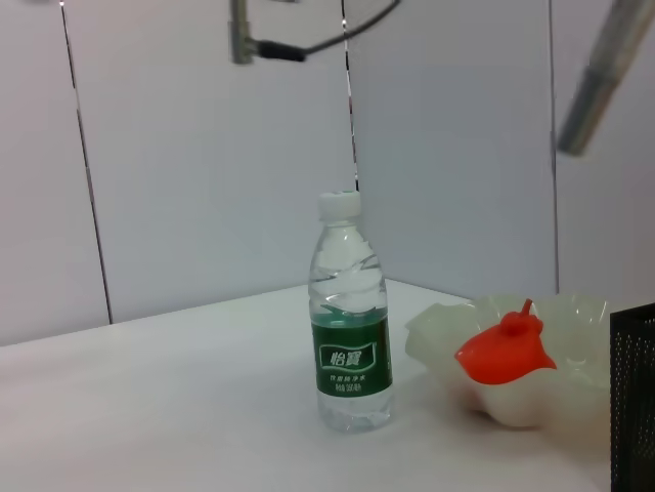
- Depth-wise, which is further back, the fruit plate near [574, 318] or the orange near [504, 349]?
= fruit plate
- Camera-to-bottle near [353, 329] range? In centimeters, please. No need to be exact. Digits only.
= 46
- How far away from the viewer does point [619, 371] sit? In centimeters, please. No need to be exact. Digits only.
= 35
